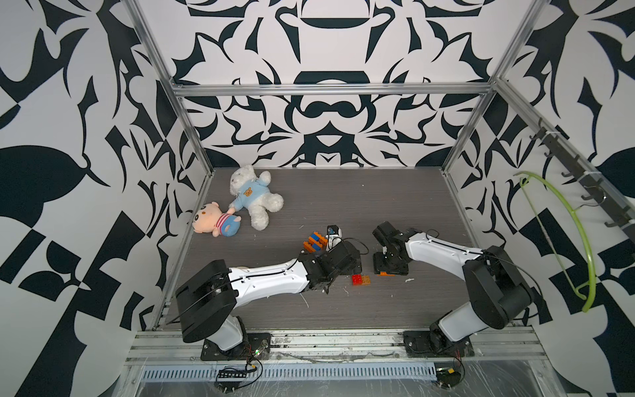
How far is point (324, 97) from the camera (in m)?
0.99
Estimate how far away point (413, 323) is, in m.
0.81
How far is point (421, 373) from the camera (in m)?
0.72
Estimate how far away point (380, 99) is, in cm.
99.9
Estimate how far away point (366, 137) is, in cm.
113.7
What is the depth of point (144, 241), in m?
0.80
